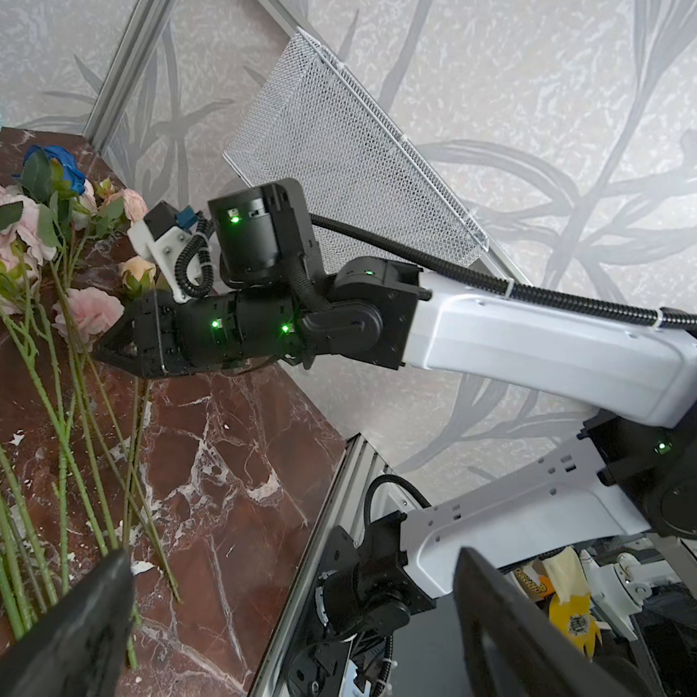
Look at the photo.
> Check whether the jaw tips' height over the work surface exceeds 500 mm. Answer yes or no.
no
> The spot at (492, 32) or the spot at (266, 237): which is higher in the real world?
It's the spot at (492, 32).
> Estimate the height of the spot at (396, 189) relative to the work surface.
It's 324 mm up.
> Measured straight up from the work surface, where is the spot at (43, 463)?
Its height is 0 mm.
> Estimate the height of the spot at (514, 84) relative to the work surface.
Its height is 504 mm.
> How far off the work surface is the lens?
It's 389 mm up.
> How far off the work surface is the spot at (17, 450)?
It's 0 mm up.
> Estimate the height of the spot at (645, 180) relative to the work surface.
Its height is 540 mm.
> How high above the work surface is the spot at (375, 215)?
Its height is 278 mm.
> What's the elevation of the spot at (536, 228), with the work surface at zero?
It's 423 mm up.
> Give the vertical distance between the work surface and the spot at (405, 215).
It's 311 mm up.
